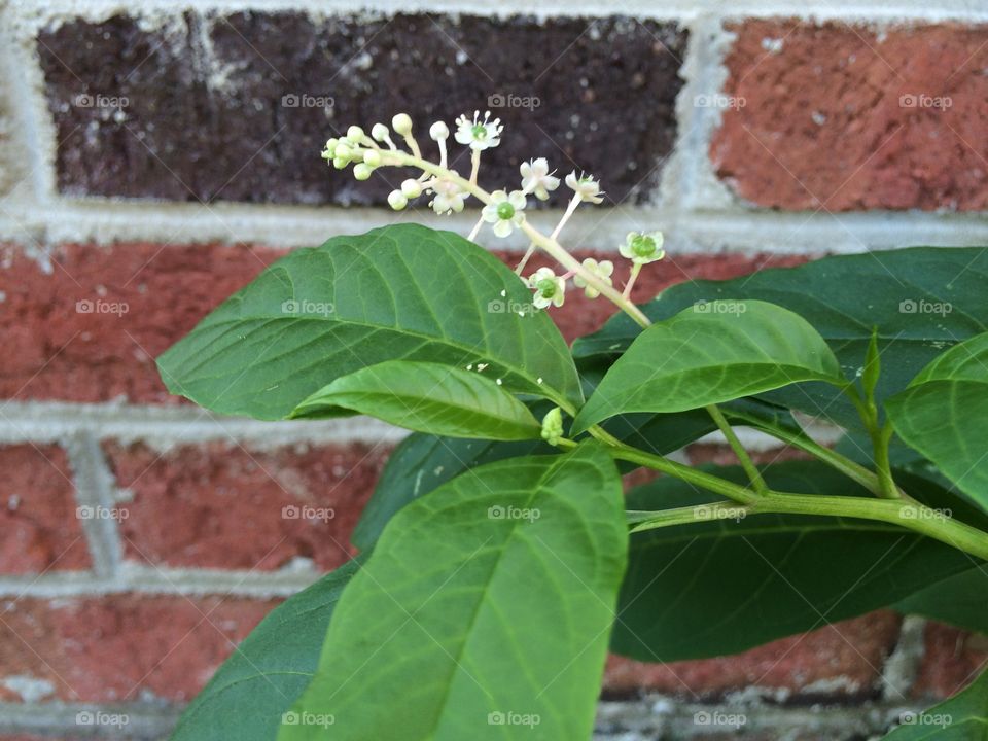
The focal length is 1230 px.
Question: Depth reading at the green leaf at pixel (368, 323)?
A) 6.6 centimeters B) 27.4 centimeters C) 13.5 centimeters
Answer: B

Question: depth from camera for the flower cluster
A) 58.1 centimeters B) 26.5 centimeters
Answer: B

Question: Give me the depth of the dark brown brick at pixel (367, 74).
A) 37.2 centimeters B) 19.2 centimeters
Answer: A

Question: How far off is the green stem at pixel (674, 468) from whoever took this picture?
A) 16.6 centimeters B) 26.2 centimeters C) 10.6 centimeters
Answer: B

Question: How far away does pixel (965, 187) sit from the point where this was shot?
A) 38.9 centimeters B) 18.4 centimeters
Answer: A

Question: So how far away from us is pixel (42, 165) in this picture?
A) 38.1 centimeters B) 22.9 centimeters C) 8.3 centimeters D) 13.8 centimeters
Answer: A

Question: What's the 3D distance the green leaf at pixel (368, 323) to the green stem at pixel (674, 468)?
A) 12.5 centimeters B) 7.4 centimeters C) 4.4 centimeters
Answer: B

Question: How far back from the lens is pixel (915, 102)?
A) 23.3 centimeters B) 37.8 centimeters
Answer: B

